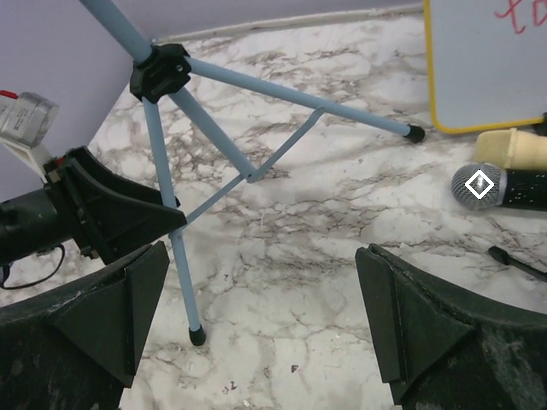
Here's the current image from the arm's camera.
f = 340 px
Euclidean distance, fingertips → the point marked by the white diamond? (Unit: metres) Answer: Around 0.284 m to the point marked by the white diamond.
